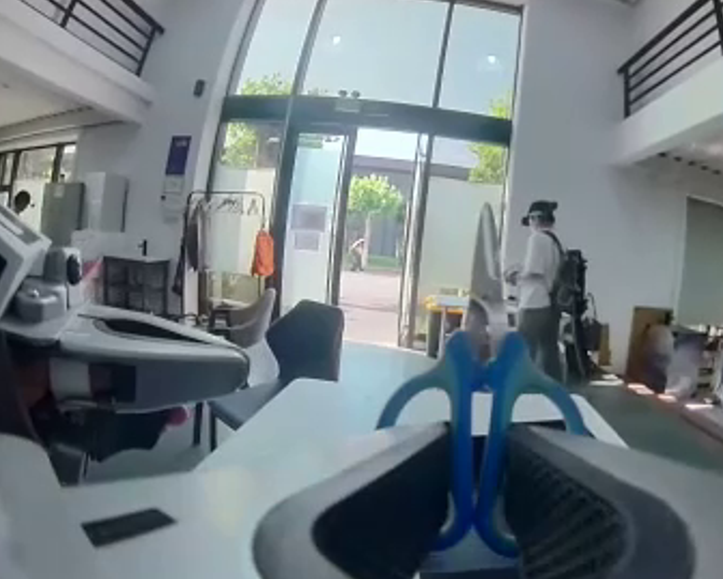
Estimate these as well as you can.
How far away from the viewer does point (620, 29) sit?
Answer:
8.1 feet
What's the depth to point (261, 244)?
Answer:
11.7 feet
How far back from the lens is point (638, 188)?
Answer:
8.9 feet
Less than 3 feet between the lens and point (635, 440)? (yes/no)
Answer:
No
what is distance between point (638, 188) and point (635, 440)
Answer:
9.5 feet
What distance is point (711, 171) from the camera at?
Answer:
7.7 feet
